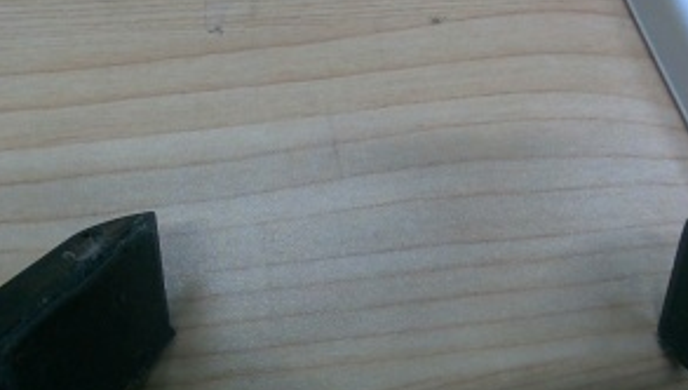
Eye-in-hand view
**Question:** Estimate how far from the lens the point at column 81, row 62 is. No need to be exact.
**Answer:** 0.13 m

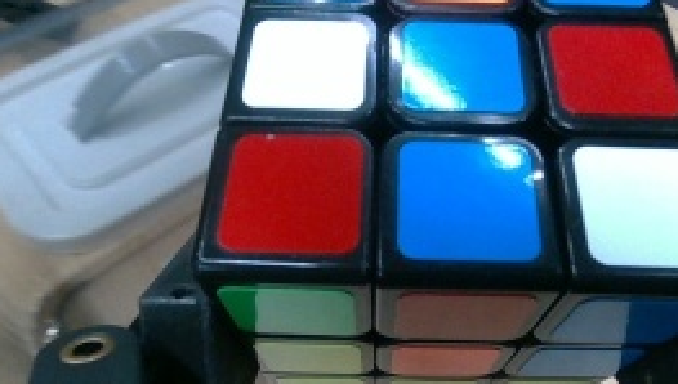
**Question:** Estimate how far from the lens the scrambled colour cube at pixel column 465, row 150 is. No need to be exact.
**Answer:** 0.07 m

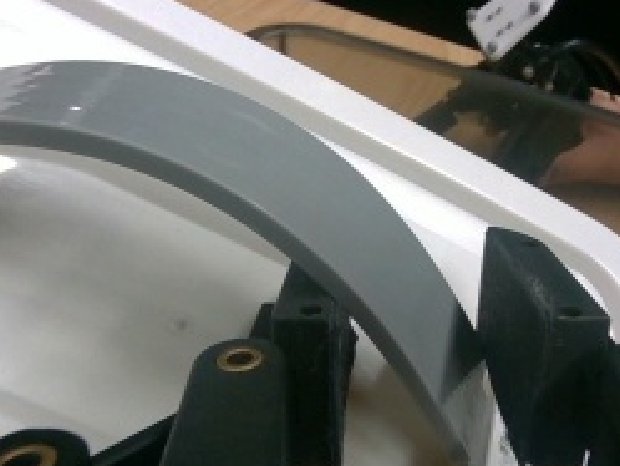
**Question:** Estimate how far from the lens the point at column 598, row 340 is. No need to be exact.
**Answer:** 0.07 m

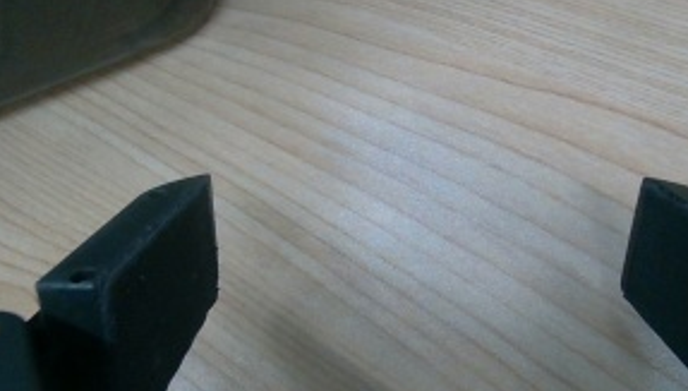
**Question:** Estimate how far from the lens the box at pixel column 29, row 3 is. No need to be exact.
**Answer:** 0.19 m

